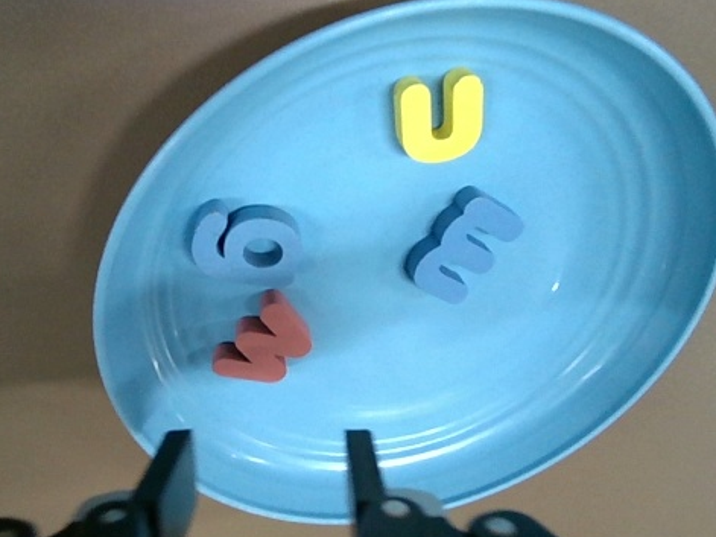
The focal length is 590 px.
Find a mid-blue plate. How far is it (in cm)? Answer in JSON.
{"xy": [578, 364], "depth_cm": 22.0}
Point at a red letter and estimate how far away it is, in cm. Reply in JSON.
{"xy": [266, 346], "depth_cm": 19.3}
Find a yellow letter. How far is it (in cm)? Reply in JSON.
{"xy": [435, 148], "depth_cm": 16.3}
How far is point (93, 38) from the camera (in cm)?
14.5
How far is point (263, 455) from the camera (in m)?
0.22
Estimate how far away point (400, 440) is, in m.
0.23
